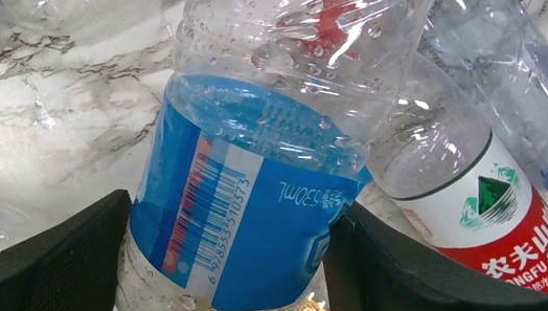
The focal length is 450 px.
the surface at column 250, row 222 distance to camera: 10.3 centimeters
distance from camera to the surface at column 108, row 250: 11.9 centimeters
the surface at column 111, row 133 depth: 22.7 centimeters
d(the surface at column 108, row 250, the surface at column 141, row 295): 1.5 centimeters
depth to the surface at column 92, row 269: 10.6 centimeters
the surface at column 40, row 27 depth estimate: 21.4 centimeters
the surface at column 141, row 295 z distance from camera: 11.6 centimeters
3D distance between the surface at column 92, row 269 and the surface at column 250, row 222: 4.0 centimeters
